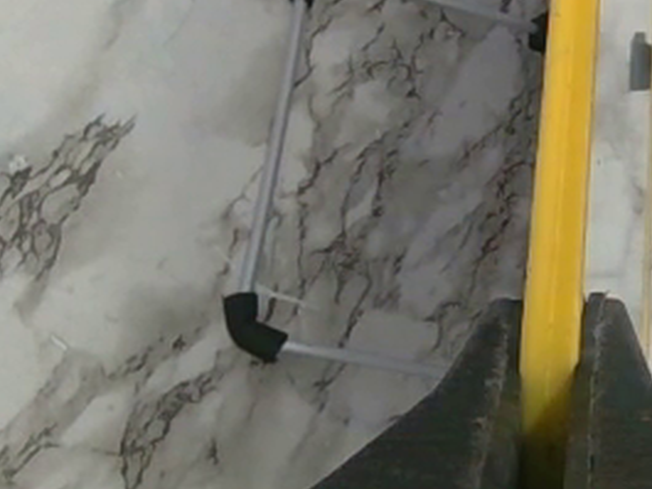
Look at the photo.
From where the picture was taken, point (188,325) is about 36.4 cm away.
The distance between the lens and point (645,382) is 10.5 cm.
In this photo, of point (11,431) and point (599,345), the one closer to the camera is point (599,345).
